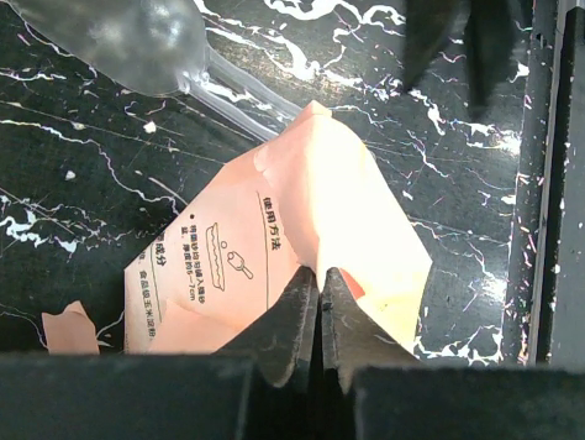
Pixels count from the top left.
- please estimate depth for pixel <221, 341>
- The camera is 6.5 inches from pixel <221, 341>.
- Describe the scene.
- A gripper with dark, pointed fingers is holding a pinkish paper packet printed with Chinese text and a small drawing. The packet is above a black surface with white marble-like veins. A translucent plastic item lies at the top left, and a small torn piece of pinkish paper is at the lower left.
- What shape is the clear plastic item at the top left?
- It has a wide, rounded body that narrows into a slim straight section.
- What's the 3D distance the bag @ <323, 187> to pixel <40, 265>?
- Approximately 7.2 inches.
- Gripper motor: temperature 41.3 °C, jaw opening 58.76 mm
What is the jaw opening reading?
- 58.76 mm
